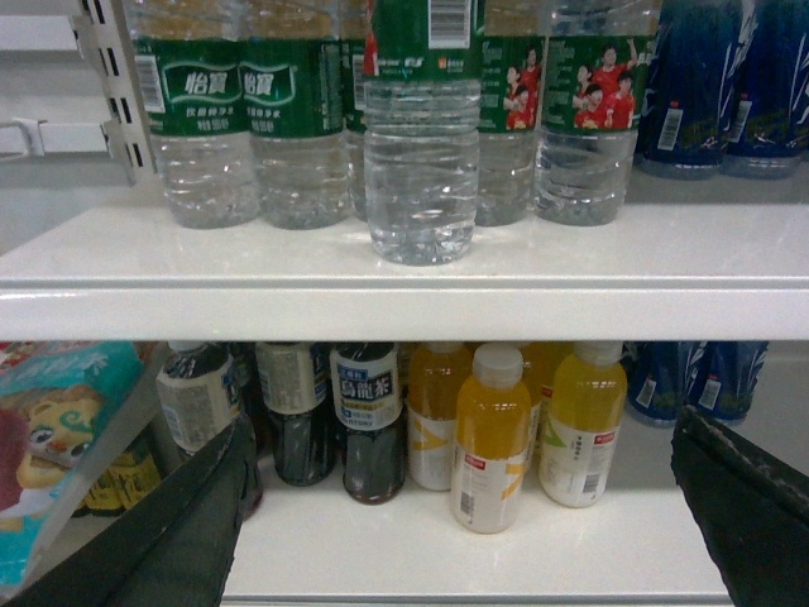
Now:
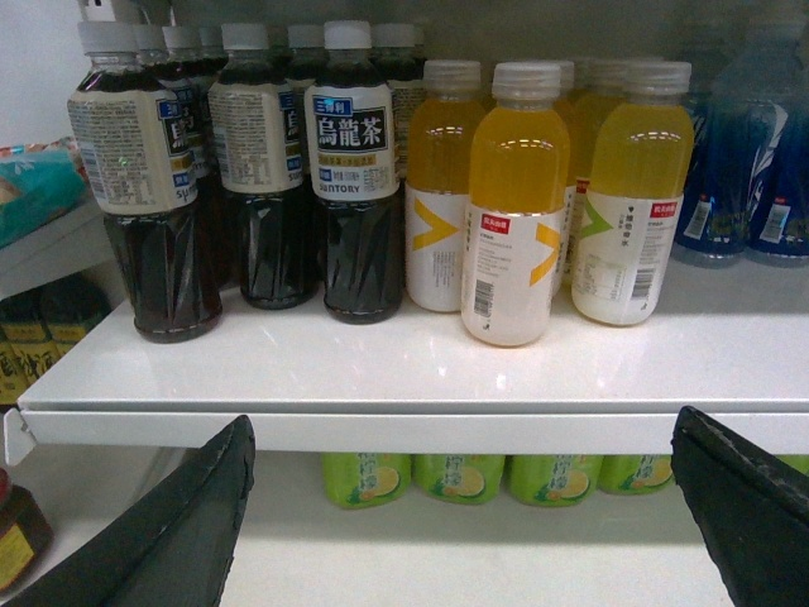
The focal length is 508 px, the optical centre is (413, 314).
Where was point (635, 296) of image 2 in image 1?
[585, 491]
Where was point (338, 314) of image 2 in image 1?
[354, 496]
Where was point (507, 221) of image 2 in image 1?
[483, 463]
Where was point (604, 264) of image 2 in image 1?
[561, 468]
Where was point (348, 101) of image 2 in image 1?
[364, 372]
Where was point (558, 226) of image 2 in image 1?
[522, 459]
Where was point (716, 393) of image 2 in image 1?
[640, 586]
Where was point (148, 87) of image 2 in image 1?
[215, 366]
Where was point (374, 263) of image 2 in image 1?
[383, 465]
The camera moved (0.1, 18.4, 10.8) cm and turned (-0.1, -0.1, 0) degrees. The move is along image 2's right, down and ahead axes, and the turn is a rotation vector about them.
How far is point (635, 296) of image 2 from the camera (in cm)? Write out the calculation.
In image 1: (585, 491)
Lens distortion: small
Corrected for the turn = (585, 491) rotated by (0.1, 0.1, 0) degrees = (586, 490)
Disparity in y = 490 - 296 = 194 px
Pixels from centre = 490 - 314 = 176 px
Depth = (focal length * move down - pixels from centre * move ahead) / disparity = (508 * 18.4 - 176 * 10.8) / 194 = (9347.2 - 1900.8) / 194 = 7446.4 / 194 = 38.4 cm
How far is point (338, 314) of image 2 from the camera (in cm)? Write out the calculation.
In image 1: (354, 496)
Lens distortion: small
Corrected for the turn = (354, 496) rotated by (0.1, 0.1, 0) degrees = (355, 495)
Disparity in y = 495 - 314 = 181 px
Pixels from centre = 495 - 314 = 181 px
Depth = (focal length * move down - pixels from centre * move ahead) / disparity = (508 * 18.4 - 181 * 10.8) / 181 = (9347.2 - 1954.8) / 181 = 7392.4 / 181 = 40.8 cm
